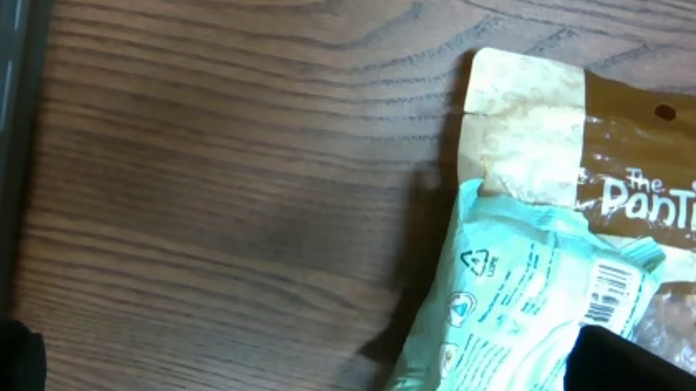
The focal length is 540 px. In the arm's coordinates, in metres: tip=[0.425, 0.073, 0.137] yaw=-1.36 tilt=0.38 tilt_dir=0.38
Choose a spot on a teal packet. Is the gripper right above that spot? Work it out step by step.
Teal packet: at (532, 279)
Going straight down, the gripper lands at: (313, 211)
Gap right in the image ≈ 0.075 m
Gap up in the image ≈ -0.012 m
Image right, in the arm's axes = (cos(yaw), sin(yaw)) = (cos(-1.36), sin(-1.36)) = (0.209, -0.978)
Image up, in the arm's axes = (-sin(yaw), cos(yaw)) = (0.978, 0.209)
Move = gap right * image right + gap up * image up = 0.075 * (0.209, -0.978) + (-0.012) * (0.978, 0.209) = (0.004, -0.076) m
Goal = tip + move = (0.425, 0.073) + (0.004, -0.076) = (0.429, -0.003) m
Length of the move = sqrt(0.004^2 + (-0.076)^2) = 0.076 m
Lined up (within 0.02 m)? 0.076 >= 0.02, so no
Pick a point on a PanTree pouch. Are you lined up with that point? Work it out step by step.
PanTree pouch: at (683, 169)
Going straight down, the gripper lands at: (313, 211)
Gap right in the image ≈ 0.136 m
Gap up in the image ≈ 0.023 m
Image right, in the arm's axes = (cos(yaw), sin(yaw)) = (cos(-1.36), sin(-1.36)) = (0.209, -0.978)
Image up, in the arm's axes = (-sin(yaw), cos(yaw)) = (0.978, 0.209)
Move = gap right * image right + gap up * image up = 0.136 * (0.209, -0.978) + 0.023 * (0.978, 0.209) = (0.051, -0.128) m
Goal = tip + move = (0.425, 0.073) + (0.051, -0.128) = (0.476, -0.055) m
Length of the move = sqrt(0.051^2 + (-0.128)^2) = 0.138 m
Lined up (within 0.02 m)? 0.138 >= 0.02, so no
